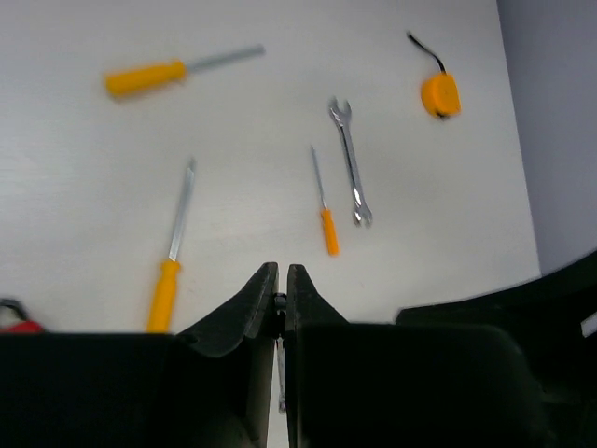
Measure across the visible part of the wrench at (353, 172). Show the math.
Actual size ≈ 14.4 cm
Opposite edges: (338, 103), (366, 226)
Apparent size = √((366 - 338)² + (226 - 103)²) = 126 px
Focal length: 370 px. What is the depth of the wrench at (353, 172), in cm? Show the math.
Depth = focal length × actual size / apparent size = 370 × 14.4 / 126 = 42.3 cm
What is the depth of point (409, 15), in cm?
49.2
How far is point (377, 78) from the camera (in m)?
0.450
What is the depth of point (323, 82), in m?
0.406
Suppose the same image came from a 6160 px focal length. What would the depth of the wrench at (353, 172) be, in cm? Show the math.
Depth = focal length × actual size / apparent size = 6160 × 14.4 / 126 = 704.0 cm
